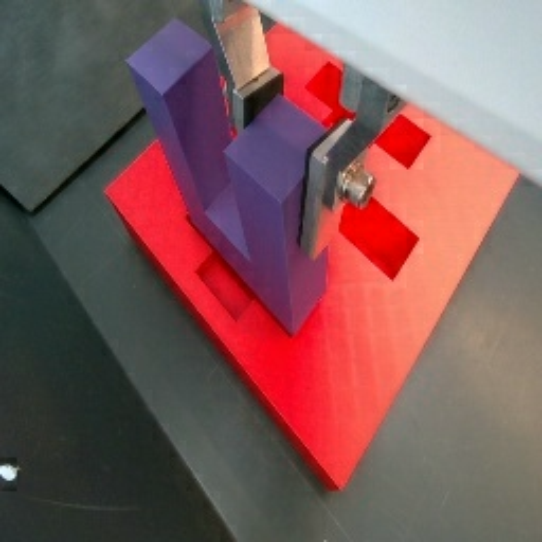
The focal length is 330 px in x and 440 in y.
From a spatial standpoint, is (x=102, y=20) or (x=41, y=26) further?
(x=102, y=20)

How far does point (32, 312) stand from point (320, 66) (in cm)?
26.9

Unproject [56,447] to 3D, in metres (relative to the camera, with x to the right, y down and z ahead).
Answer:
(-0.102, 0.064, 0.161)

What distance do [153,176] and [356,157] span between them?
7.58 inches

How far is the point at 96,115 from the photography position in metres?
0.33

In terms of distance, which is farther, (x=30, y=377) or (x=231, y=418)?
(x=231, y=418)

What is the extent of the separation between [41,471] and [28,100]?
0.890ft

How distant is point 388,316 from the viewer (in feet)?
0.69

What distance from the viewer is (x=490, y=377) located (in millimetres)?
243

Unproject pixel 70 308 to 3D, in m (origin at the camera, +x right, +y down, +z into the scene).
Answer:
(-0.156, 0.021, 0.265)

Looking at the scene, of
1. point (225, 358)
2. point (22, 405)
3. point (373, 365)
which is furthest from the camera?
point (225, 358)

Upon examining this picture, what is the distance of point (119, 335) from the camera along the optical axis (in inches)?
10.64

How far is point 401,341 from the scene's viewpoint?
20.3 cm

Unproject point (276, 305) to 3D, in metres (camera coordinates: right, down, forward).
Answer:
(0.007, 0.014, 0.192)

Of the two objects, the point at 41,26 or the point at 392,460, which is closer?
the point at 392,460

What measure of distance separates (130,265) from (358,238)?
19.9 centimetres

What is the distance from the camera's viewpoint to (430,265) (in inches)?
8.65

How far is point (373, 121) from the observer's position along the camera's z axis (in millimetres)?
100

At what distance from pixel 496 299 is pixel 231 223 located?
0.22 metres

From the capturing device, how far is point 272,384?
198mm

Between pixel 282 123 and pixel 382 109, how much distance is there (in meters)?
0.04

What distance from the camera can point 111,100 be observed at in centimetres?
33.8

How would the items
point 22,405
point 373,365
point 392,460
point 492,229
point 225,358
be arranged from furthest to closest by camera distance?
point 492,229 > point 225,358 > point 392,460 > point 373,365 > point 22,405
